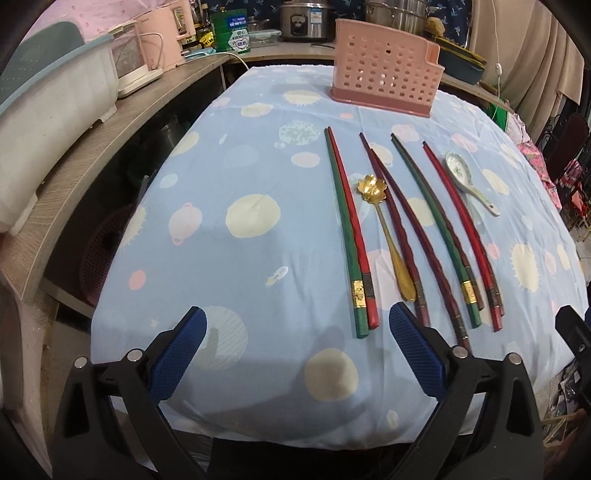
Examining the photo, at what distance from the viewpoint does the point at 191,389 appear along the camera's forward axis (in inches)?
4.46

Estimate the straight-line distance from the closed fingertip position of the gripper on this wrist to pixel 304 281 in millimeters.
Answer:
27

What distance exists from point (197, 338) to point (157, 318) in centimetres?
6.7

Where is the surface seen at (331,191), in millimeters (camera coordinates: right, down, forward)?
(32, -43, 202)

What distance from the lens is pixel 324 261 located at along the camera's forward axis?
0.164 m

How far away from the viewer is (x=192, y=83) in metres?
0.363

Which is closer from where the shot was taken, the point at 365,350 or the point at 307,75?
the point at 365,350

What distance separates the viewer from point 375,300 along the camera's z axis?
0.484ft

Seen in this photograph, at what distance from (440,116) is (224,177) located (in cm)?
39.7

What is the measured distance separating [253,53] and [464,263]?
815 millimetres

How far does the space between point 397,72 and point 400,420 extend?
0.414 m

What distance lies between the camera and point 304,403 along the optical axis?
11.0 cm

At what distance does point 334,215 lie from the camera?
0.613 ft

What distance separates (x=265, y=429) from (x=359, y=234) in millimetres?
156

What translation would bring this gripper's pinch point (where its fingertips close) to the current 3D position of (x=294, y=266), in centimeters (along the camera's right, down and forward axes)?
(-0.1, -1.6, 3.2)

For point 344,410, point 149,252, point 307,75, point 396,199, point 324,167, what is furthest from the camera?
point 307,75

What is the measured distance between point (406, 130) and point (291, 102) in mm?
176

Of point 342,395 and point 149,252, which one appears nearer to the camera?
point 342,395

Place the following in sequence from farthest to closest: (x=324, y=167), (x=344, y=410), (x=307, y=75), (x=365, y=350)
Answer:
(x=307, y=75)
(x=324, y=167)
(x=365, y=350)
(x=344, y=410)

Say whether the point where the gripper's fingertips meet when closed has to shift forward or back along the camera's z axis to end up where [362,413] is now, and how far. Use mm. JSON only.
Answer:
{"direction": "back", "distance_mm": 26}

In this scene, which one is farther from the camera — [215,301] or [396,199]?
[396,199]

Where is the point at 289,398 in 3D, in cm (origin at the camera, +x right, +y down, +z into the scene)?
(-0.4, 9.6, 11.2)

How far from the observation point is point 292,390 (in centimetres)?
11.6

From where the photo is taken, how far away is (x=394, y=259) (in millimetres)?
164

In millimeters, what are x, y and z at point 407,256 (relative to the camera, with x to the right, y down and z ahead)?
(88, 13, 163)

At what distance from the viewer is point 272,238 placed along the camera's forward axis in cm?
17.6

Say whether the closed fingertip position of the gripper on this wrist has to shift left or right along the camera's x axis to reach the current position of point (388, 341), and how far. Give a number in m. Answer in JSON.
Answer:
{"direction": "right", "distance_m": 0.061}
